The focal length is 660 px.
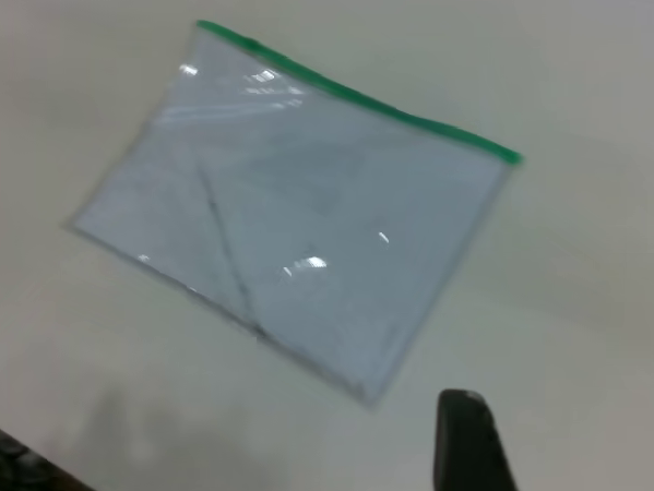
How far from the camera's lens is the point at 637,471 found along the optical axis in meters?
0.416

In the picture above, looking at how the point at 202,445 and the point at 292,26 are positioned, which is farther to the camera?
the point at 292,26

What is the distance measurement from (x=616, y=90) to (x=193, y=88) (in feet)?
1.169

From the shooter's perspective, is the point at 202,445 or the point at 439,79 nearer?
the point at 202,445

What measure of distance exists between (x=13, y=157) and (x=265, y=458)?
0.366 meters

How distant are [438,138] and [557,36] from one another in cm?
13.6

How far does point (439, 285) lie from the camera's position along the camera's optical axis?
19.15 inches

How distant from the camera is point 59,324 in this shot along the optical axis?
0.530 metres

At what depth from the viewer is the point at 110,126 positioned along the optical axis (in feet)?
1.987

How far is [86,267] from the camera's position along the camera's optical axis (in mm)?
548

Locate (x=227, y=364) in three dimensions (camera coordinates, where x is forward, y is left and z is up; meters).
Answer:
(0.493, 0.074, -0.089)

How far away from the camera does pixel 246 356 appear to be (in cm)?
49.4

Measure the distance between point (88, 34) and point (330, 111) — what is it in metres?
0.271

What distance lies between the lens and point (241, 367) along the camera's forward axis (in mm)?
491

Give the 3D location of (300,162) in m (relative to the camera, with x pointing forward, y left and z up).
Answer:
(0.552, 0.022, 0.069)

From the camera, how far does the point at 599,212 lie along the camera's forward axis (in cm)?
48.8

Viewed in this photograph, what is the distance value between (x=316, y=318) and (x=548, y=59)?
287 millimetres

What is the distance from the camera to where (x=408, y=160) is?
1.752ft

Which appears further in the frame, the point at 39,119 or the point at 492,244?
the point at 39,119

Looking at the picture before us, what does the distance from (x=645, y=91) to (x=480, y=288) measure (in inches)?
8.20

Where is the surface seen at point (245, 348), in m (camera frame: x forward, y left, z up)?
(0.496, 0.061, -0.077)
